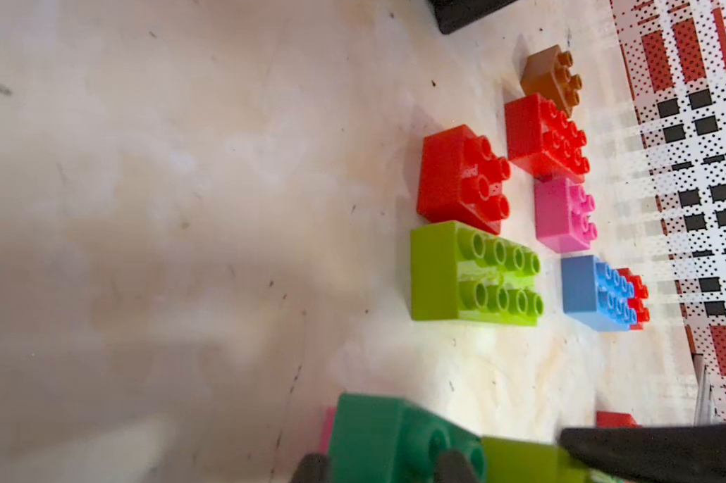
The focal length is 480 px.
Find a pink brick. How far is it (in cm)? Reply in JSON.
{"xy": [566, 229], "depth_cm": 25.6}
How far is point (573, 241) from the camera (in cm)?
26.4
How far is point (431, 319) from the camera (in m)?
0.163
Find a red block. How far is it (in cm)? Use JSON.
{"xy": [463, 174], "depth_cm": 17.6}
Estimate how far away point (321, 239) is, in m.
0.140
